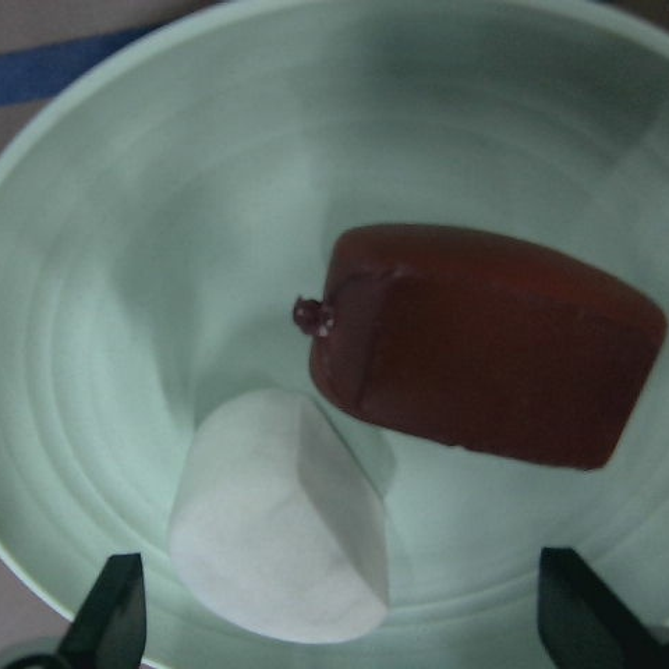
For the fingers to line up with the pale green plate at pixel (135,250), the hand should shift 0.046 m left.
